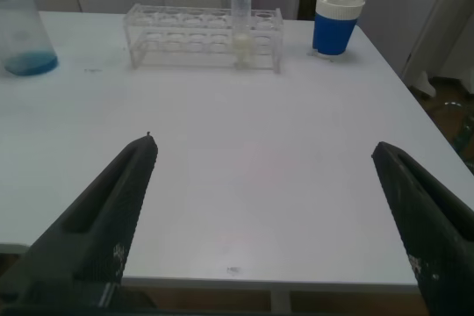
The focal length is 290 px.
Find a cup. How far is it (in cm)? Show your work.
Location: (337, 12)
Edges: (315, 26), (352, 29)
Span in the image = √((352 - 315)² + (29 - 26)²) = 37 px
Physical span ≈ 6.2 cm
Depth = focal length × physical span / span in the image = 290 × 6.2 / 37 = 48.6 cm
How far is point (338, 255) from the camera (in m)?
0.24
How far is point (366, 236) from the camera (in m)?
0.25
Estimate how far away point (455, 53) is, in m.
1.70
